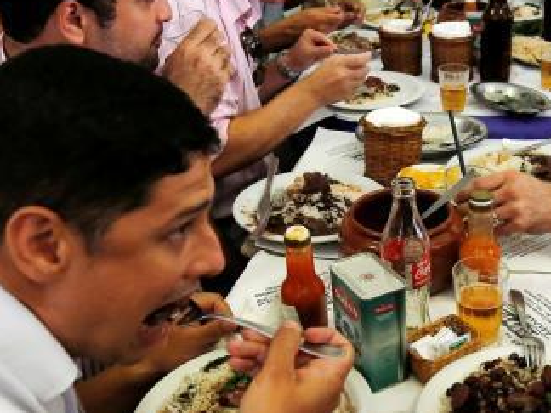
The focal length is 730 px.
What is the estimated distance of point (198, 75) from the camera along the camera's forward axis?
2.43 meters

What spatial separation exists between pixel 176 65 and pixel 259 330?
1177mm

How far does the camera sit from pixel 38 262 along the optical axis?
1.08 metres

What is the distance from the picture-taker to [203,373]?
1.56m

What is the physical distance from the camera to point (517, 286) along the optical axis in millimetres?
1745

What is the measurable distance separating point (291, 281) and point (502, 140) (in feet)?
4.20

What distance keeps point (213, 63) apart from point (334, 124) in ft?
1.94

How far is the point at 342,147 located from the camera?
2608mm

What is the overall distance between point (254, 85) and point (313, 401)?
212cm

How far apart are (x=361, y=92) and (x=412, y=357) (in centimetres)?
166

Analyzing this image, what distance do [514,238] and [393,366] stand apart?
0.67m

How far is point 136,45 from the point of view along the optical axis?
2.36 m

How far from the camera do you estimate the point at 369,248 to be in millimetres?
1672

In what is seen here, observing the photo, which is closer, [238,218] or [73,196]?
[73,196]

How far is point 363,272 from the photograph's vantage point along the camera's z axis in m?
1.46

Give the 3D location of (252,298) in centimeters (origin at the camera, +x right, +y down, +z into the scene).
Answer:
(-5, 23, 180)

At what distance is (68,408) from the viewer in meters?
1.32

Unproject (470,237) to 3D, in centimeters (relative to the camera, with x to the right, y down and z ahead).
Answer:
(45, 7, 164)

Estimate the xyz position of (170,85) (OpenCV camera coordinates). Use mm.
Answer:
(-152, -182, 1183)
